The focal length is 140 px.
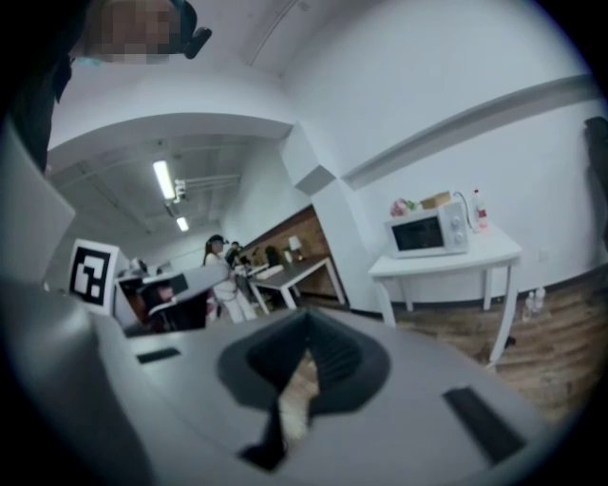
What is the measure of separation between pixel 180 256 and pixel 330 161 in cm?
605.4

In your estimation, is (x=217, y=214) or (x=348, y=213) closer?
(x=348, y=213)

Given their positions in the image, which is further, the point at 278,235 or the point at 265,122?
the point at 278,235

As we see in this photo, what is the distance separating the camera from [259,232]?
113.98 inches

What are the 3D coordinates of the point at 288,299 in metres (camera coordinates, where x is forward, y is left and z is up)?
(1.374, 0.196, -0.625)

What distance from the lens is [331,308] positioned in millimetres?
1895

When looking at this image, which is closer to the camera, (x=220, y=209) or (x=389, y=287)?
(x=389, y=287)

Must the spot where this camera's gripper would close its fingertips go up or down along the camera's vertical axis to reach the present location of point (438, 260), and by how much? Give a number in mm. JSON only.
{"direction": "down", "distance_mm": 58}

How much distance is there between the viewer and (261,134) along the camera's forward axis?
1.162 meters

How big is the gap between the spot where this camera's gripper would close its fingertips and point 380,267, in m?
0.850

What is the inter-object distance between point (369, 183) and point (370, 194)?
0.097 m

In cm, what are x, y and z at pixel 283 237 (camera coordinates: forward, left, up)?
(253.9, 43.2, 0.9)

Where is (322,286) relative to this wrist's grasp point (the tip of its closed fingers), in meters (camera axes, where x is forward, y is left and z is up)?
(2.058, -0.243, -0.704)

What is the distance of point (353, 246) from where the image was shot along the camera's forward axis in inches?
51.82

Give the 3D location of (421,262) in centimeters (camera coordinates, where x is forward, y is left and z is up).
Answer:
(63.0, -60.2, -12.9)

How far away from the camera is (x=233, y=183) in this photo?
9.807ft

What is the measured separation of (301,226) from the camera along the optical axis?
208.3 centimetres

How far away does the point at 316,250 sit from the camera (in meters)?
2.016

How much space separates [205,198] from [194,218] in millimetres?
1442

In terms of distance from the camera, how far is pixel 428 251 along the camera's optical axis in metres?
0.618

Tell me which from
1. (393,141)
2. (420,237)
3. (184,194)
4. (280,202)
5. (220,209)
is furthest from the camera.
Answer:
(220,209)

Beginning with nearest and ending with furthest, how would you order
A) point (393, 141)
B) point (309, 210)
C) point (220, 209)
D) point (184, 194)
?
point (393, 141) → point (309, 210) → point (184, 194) → point (220, 209)

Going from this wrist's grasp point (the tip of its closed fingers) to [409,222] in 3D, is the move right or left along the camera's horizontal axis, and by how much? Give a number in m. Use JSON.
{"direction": "right", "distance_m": 0.558}

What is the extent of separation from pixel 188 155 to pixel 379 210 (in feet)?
10.507

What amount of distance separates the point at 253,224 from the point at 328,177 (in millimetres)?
2274

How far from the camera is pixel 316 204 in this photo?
149.6 centimetres

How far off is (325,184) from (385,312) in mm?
1205
